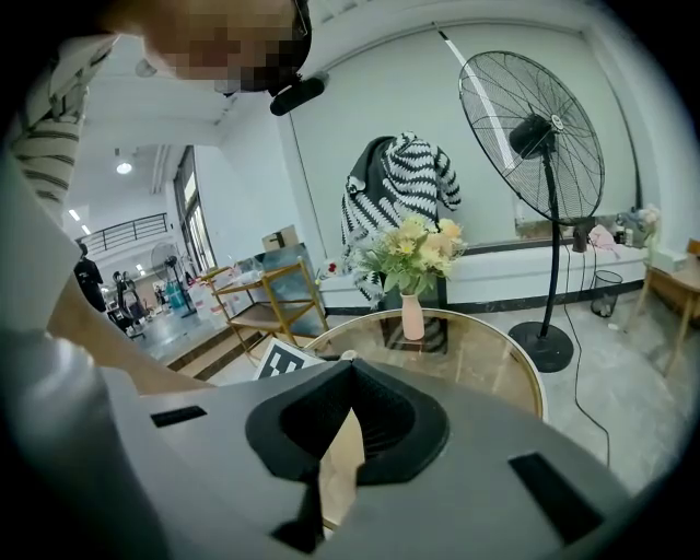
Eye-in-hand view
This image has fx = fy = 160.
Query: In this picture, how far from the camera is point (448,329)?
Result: The camera is 0.40 m from point (448,329).
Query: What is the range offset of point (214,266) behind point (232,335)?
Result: Point (214,266) is farther by 1.66 m.
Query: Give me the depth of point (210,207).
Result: About 2.16 m from the camera.
